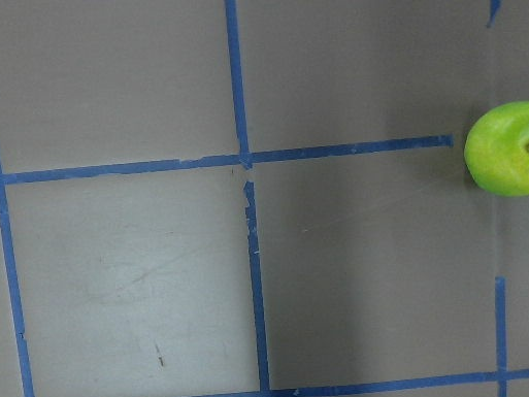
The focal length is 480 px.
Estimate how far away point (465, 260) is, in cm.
46.6
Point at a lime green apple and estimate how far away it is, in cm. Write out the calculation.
Position in the image: (514, 141)
Opposite edges: (512, 102), (512, 195)
Size in pixels = 195 − 102 = 93 px
Real size ≈ 7.7 cm
Depth = focal length × real size / size in pixels = 480 × 7.7 / 93 = 39.7 cm
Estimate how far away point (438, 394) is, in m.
0.484
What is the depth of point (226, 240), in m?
0.465
